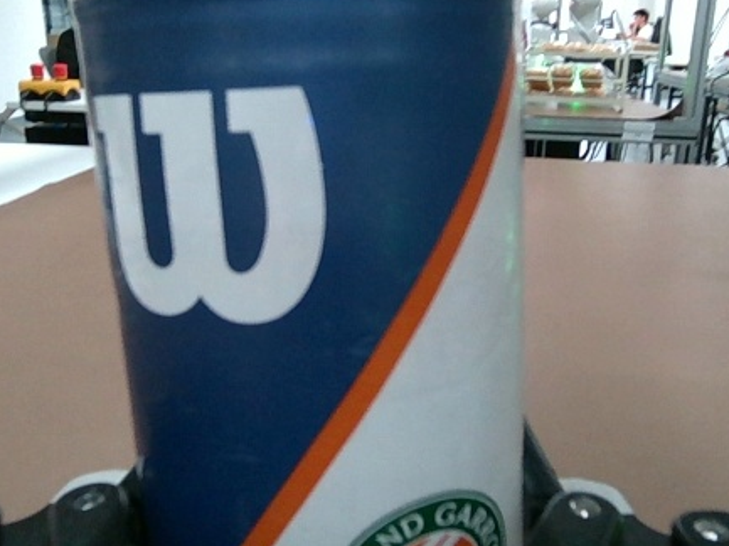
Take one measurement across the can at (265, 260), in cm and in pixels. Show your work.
Actual size ≈ 6.1 cm
Opposite edges: (111, 260), (519, 260)
Apparent size = 519 - 111 = 408 px
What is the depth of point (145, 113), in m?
0.086
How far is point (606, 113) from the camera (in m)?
1.816
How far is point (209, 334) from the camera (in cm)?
9.0
